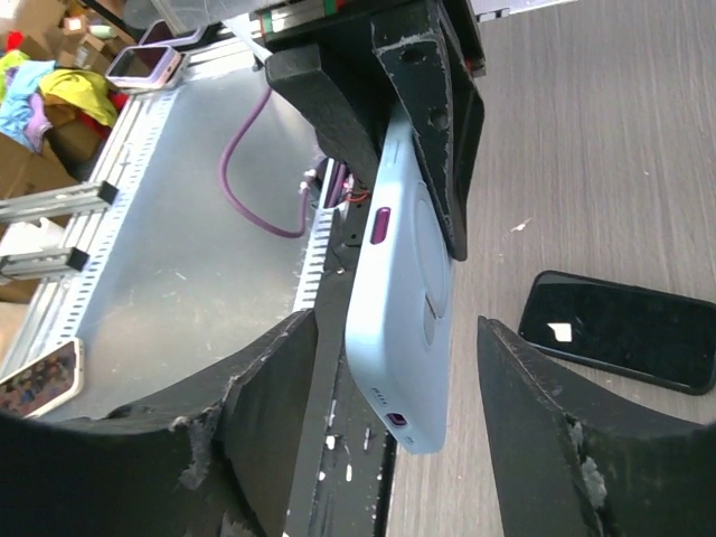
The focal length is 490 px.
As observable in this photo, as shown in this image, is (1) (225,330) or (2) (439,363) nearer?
(2) (439,363)

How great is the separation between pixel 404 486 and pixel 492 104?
1.377ft

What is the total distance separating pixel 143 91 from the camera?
88.9 cm

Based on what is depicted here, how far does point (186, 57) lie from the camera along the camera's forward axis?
0.873m

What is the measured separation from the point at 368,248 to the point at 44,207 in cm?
83.0

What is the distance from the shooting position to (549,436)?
7.1 cm

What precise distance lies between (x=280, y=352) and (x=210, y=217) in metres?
0.590

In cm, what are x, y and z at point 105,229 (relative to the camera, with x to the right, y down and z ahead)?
(-37.2, -5.7, 75.3)

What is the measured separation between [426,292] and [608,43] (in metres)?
0.504

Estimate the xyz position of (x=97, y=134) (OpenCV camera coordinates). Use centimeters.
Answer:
(-127.7, -66.0, 251.0)

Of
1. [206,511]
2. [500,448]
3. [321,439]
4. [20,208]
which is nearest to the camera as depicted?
[206,511]

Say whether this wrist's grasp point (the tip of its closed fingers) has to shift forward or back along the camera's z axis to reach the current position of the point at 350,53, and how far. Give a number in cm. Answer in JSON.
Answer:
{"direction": "forward", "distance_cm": 2.5}

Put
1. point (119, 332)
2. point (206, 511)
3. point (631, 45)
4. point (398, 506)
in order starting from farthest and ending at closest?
point (119, 332), point (631, 45), point (398, 506), point (206, 511)

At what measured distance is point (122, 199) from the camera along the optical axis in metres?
0.772

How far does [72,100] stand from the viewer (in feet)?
7.626

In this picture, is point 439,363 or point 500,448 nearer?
point 500,448

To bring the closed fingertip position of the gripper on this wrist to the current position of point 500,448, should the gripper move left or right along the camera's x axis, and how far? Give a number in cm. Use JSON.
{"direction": "right", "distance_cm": 2.0}

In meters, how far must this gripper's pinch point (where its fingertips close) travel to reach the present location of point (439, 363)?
0.040

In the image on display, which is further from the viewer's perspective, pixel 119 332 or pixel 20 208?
pixel 20 208

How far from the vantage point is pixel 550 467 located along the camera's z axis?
71mm

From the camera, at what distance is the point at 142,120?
33.77 inches

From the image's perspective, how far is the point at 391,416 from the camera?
0.152 meters

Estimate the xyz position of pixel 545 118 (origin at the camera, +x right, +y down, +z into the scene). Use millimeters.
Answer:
(205, -164, 510)

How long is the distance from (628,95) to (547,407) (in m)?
0.516

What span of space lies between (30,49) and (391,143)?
9.650 ft

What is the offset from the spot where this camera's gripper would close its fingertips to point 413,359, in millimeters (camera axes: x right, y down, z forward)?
(7, 12, 6)

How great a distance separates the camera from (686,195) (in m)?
0.407
